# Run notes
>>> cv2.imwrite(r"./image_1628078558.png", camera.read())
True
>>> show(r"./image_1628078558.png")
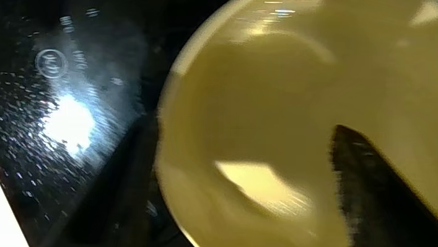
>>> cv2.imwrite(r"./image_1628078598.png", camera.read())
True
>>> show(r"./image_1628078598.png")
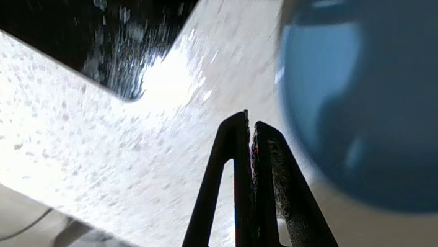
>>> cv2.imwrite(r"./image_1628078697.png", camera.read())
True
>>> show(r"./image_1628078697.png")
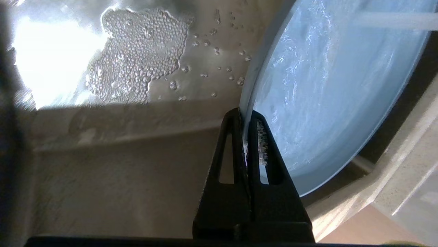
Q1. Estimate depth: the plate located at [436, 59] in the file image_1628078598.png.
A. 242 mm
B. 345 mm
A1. A.

